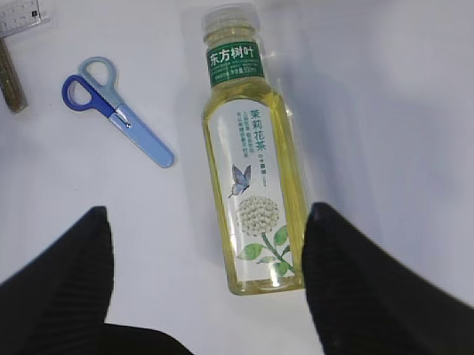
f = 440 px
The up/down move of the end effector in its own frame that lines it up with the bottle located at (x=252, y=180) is 3.1in down.
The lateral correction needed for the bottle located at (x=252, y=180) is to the right.
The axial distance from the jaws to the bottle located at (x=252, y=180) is 5.7in.
